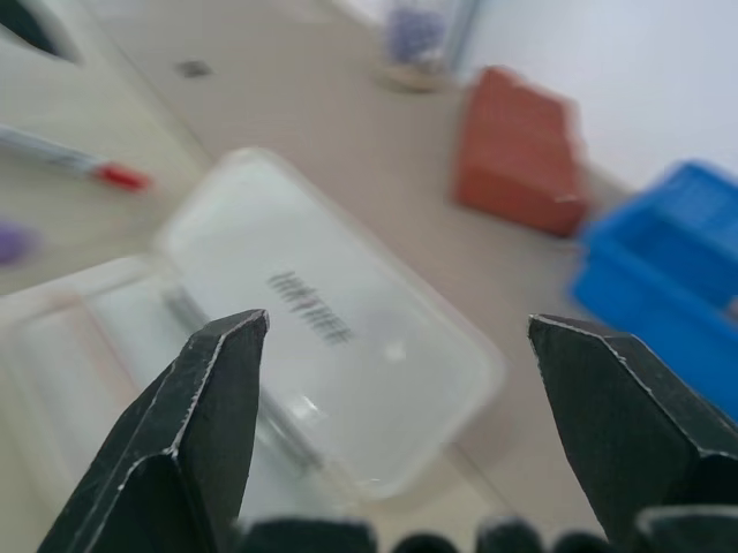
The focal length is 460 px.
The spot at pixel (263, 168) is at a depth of 27 cm.
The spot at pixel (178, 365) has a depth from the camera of 7 cm.
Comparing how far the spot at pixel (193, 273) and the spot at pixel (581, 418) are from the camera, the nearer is the spot at pixel (581, 418).
